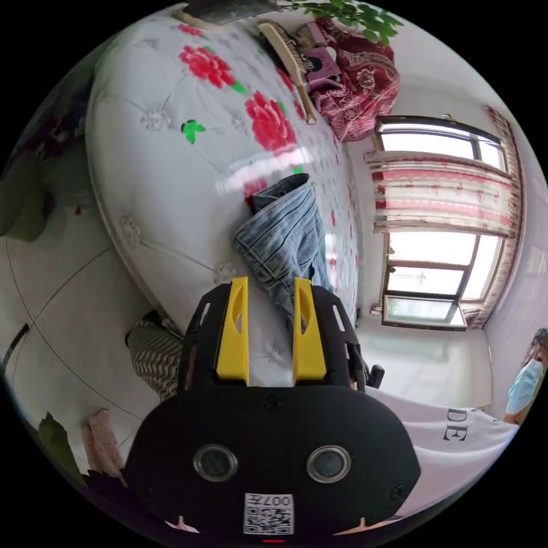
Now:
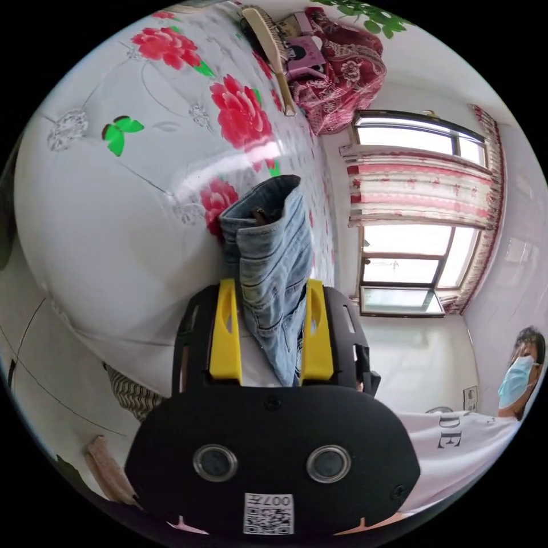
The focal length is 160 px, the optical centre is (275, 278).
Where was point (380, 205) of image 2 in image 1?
[405, 212]
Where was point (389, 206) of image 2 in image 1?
[414, 213]
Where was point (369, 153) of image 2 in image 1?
[393, 159]
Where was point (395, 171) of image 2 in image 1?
[419, 177]
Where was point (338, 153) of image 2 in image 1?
[362, 159]
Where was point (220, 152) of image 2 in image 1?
[256, 153]
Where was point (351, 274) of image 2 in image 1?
[375, 282]
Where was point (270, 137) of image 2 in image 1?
[295, 144]
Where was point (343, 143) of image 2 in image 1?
[367, 149]
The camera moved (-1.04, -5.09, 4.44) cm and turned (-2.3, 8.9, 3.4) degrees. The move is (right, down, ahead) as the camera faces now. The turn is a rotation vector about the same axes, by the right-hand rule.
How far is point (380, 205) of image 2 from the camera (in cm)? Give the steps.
In image 1: (405, 212)
Lens distortion: too large to triangulate
Estimated depth ≈ 133.1 cm
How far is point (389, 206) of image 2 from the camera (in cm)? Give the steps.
In image 1: (414, 213)
Lens distortion: too large to triangulate
Estimated depth ≈ 130.2 cm
